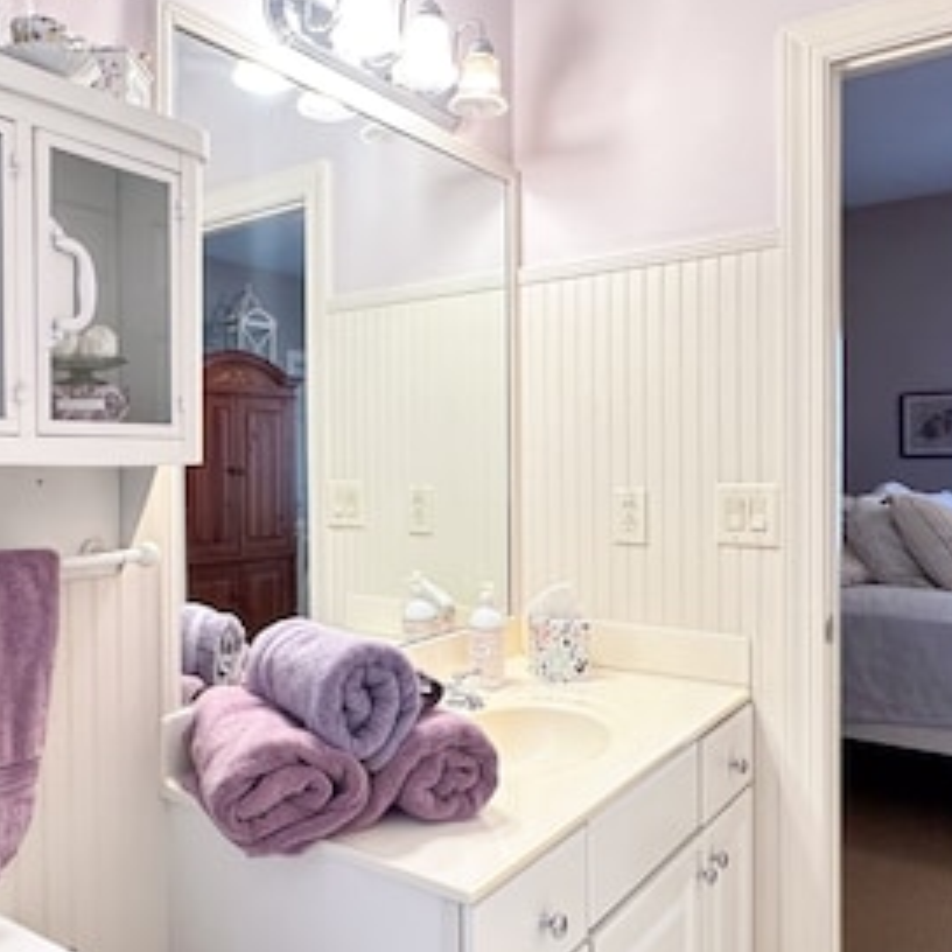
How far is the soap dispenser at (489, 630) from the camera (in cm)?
191.9
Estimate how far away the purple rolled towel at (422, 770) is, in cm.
122.7
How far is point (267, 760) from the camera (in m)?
1.15
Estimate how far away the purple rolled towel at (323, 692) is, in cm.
120.9
